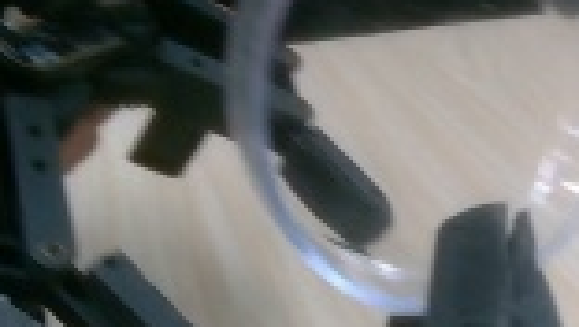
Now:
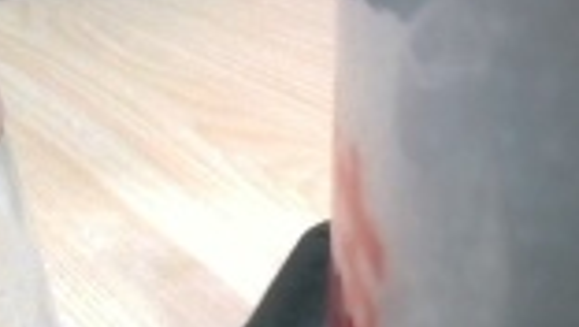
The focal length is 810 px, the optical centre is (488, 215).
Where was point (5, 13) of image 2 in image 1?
[451, 53]
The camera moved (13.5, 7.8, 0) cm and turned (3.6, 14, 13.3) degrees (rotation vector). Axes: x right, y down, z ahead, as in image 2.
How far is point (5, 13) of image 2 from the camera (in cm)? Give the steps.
Same point in image 1: (451, 53)
Lens distortion: small
Without the rotation = (451, 53) rotated by (-3.6, -14, -13.3) degrees = (217, 136)
Disparity in x = 217 - 5 = 212 px
Pixels from centre = 217 - 488 = -271 px
Depth = (focal length * move right - pixels from centre * move ahead) / disparity = (810 * 13.5 - (-271) * 0) / 212 = (10935 - 0) / 212 = 10935 / 212 = 51.6 cm
